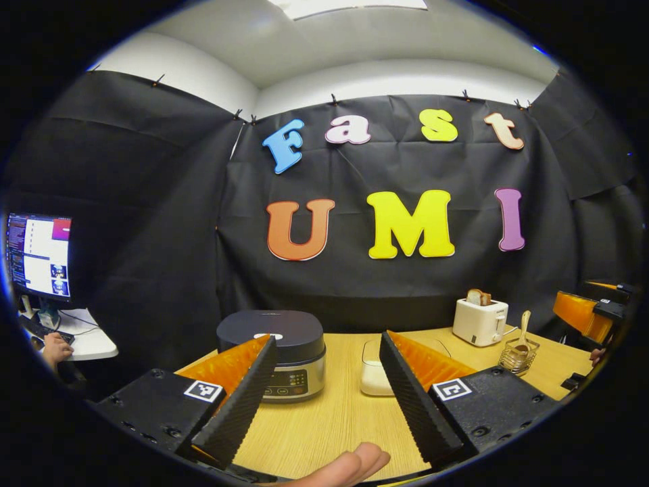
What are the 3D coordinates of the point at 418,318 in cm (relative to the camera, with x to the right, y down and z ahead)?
(35.2, 32.0, 70.6)

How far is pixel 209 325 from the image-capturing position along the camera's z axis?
86.0cm

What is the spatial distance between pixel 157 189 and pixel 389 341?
41.03 inches

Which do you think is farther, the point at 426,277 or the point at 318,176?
the point at 318,176

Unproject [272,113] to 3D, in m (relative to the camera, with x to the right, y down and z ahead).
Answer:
(-0.357, -0.975, 1.145)

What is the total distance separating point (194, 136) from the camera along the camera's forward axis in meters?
0.84

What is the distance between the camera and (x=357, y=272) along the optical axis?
2.541ft

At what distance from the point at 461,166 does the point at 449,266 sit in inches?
17.74

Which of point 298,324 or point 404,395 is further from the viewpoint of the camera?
point 298,324

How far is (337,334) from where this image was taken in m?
0.76

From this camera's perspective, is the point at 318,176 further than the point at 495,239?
Yes

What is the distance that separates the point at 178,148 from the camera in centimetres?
77.5

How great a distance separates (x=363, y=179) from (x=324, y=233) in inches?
11.45

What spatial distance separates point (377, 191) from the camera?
2.594 feet

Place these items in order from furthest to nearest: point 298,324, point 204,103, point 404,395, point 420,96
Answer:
point 204,103 > point 420,96 > point 298,324 > point 404,395

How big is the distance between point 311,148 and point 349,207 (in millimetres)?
403

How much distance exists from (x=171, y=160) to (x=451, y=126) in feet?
4.22

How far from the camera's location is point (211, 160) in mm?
952

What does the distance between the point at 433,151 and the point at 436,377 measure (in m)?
0.90

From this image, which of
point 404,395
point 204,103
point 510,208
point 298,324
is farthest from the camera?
point 204,103

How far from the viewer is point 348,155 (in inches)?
33.61

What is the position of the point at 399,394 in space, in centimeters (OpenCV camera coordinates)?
(4.1, 9.6, 8.6)

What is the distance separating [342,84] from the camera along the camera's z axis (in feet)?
3.52
